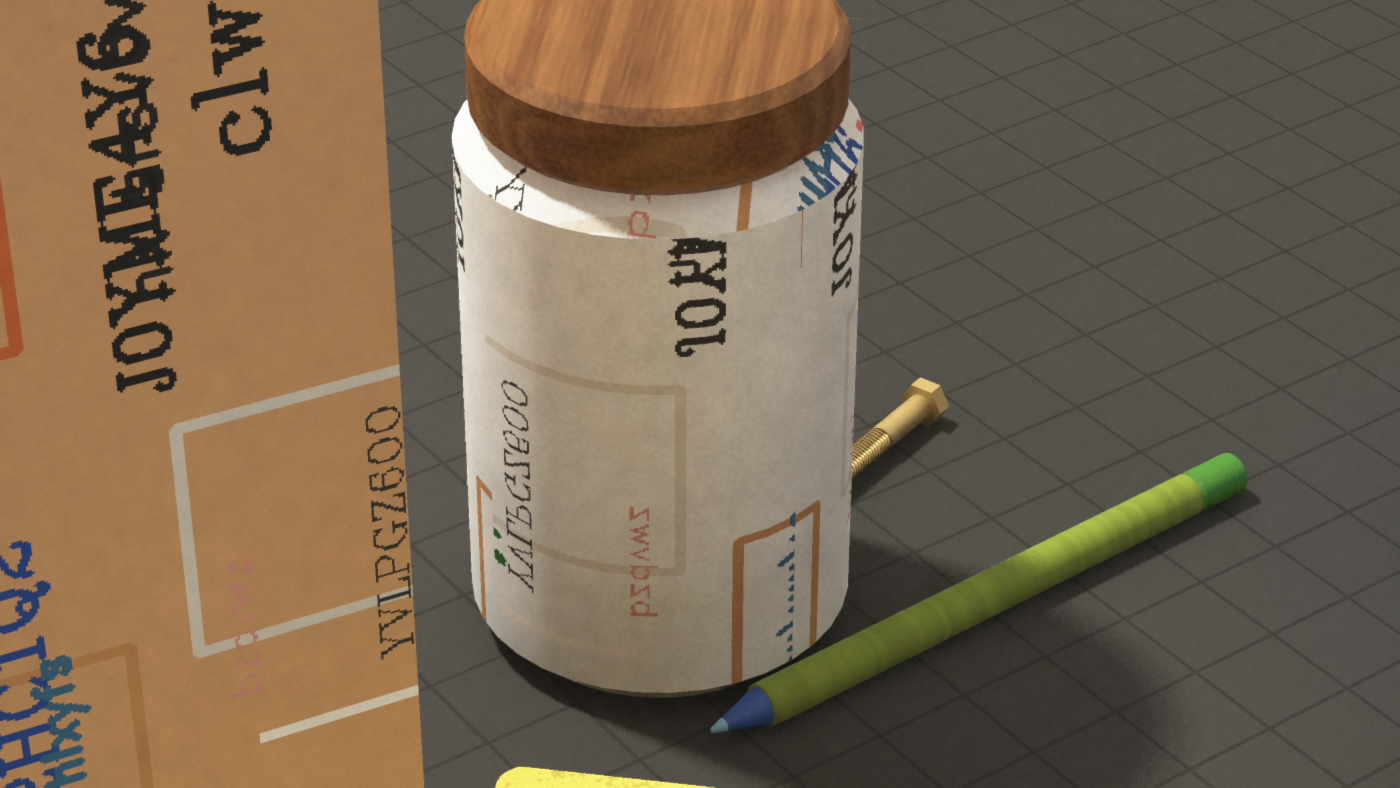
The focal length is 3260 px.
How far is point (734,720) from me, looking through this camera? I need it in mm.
537 millimetres.
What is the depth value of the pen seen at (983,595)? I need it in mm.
562 millimetres.
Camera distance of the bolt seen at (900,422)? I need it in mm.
607 millimetres.
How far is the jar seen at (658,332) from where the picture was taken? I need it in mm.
501 millimetres.
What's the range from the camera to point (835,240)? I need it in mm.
510 millimetres.
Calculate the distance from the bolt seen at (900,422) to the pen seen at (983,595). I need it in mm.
55 millimetres.
